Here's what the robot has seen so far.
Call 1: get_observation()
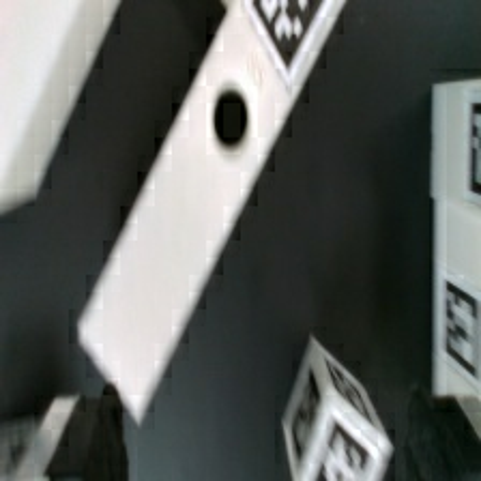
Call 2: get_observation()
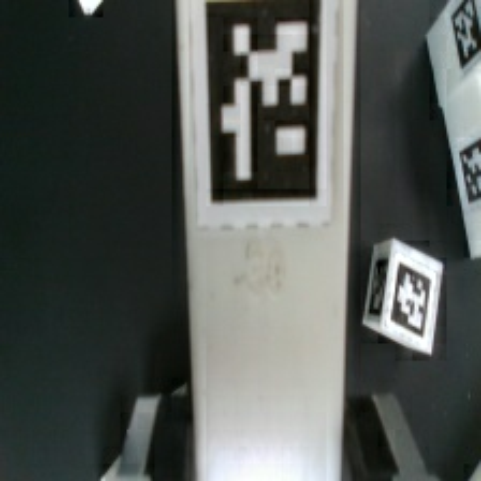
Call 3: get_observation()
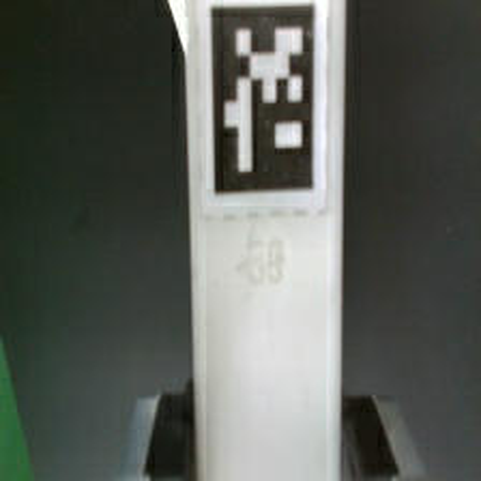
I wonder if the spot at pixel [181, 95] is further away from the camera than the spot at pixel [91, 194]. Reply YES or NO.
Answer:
NO
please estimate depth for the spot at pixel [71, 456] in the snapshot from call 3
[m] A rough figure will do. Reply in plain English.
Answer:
The distance between the camera and the spot at pixel [71, 456] in the snapshot from call 3 comes out to 0.27 m.
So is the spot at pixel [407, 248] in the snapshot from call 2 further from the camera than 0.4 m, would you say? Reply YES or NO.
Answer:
NO
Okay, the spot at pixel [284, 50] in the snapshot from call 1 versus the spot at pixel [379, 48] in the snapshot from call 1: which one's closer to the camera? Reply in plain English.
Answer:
Looking at the spot at pixel [284, 50] in the snapshot from call 1 and the spot at pixel [379, 48] in the snapshot from call 1, the camera sits closer to the spot at pixel [284, 50] in the snapshot from call 1.
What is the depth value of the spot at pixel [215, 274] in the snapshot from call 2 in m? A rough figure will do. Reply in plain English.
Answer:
The z-distance from the camera to the spot at pixel [215, 274] in the snapshot from call 2 is 0.07 m.
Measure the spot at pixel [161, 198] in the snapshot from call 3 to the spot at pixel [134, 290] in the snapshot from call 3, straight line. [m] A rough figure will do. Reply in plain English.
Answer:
The spot at pixel [134, 290] in the snapshot from call 3 lies at a distance from the spot at pixel [161, 198] in the snapshot from call 3 of about 0.04 m.
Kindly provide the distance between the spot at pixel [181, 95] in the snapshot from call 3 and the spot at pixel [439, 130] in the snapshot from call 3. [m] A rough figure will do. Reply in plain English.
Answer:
Straight-line distance, the spot at pixel [181, 95] in the snapshot from call 3 to the spot at pixel [439, 130] in the snapshot from call 3: 0.13 m.
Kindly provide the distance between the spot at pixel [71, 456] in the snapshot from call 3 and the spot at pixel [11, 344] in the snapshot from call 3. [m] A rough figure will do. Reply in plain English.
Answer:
Measured in 3D, the distance from the spot at pixel [71, 456] in the snapshot from call 3 to the spot at pixel [11, 344] in the snapshot from call 3 is 0.09 m.
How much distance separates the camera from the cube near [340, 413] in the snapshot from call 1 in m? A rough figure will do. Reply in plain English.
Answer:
Looking through the camera, the cube near [340, 413] in the snapshot from call 1 is about 0.15 m away.
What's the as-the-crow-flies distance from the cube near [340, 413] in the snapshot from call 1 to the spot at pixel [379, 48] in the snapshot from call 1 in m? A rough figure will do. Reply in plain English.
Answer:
distance from the cube near [340, 413] in the snapshot from call 1 to the spot at pixel [379, 48] in the snapshot from call 1 is roughly 0.10 m
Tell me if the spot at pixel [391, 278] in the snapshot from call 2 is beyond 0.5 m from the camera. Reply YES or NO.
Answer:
NO
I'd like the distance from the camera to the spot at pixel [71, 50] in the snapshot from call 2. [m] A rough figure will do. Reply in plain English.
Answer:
The spot at pixel [71, 50] in the snapshot from call 2 has a depth from the camera of 0.24 m.
